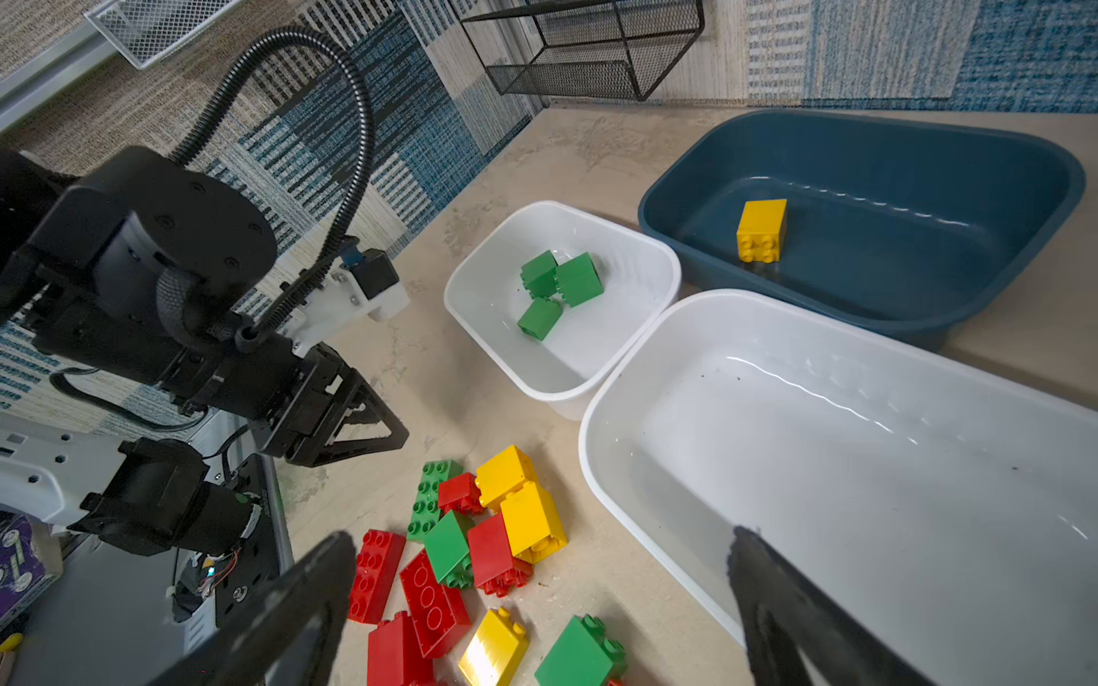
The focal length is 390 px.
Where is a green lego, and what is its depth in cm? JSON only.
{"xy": [585, 658], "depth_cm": 22.2}
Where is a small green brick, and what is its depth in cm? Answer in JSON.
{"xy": [448, 539], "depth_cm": 30.3}
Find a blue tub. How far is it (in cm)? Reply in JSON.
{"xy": [924, 210], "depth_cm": 29.5}
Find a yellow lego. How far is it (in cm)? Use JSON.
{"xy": [760, 234], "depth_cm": 32.5}
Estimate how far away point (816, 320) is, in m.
0.230
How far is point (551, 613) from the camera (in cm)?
27.1
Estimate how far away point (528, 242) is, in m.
0.476
